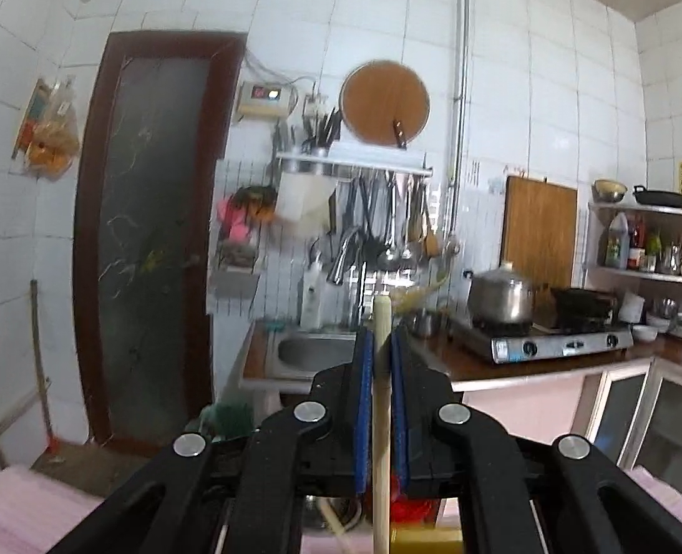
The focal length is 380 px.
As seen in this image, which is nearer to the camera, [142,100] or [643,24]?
[142,100]

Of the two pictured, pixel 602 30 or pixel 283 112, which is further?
pixel 602 30

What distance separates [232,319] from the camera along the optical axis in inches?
58.60

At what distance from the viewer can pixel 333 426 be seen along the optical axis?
0.264 ft

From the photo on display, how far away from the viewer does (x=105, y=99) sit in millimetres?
1288

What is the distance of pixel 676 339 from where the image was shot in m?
1.363

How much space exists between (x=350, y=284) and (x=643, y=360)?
4.051 feet

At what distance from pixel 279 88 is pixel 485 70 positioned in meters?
0.938

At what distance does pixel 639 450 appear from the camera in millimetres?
1161

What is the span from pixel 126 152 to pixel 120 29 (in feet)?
1.934

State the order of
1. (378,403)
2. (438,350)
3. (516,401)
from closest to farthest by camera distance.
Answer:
(378,403) → (516,401) → (438,350)

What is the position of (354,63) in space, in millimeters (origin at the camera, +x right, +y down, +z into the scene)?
(41, -872, 1409)

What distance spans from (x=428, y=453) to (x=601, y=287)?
6.993ft

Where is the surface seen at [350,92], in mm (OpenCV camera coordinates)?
(28, -731, 1407)

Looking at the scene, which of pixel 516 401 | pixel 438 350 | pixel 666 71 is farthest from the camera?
pixel 666 71

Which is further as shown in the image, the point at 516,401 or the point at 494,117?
the point at 494,117

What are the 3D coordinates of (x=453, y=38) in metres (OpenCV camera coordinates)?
(0.494, -1.080, 1.452)

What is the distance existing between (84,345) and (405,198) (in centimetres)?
154.1

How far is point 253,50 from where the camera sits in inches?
52.98

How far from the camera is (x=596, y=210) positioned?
65.50 inches

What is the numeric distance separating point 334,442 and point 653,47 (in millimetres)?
2805

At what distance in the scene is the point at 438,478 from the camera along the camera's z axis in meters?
0.065

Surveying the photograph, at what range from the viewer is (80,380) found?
144.1cm
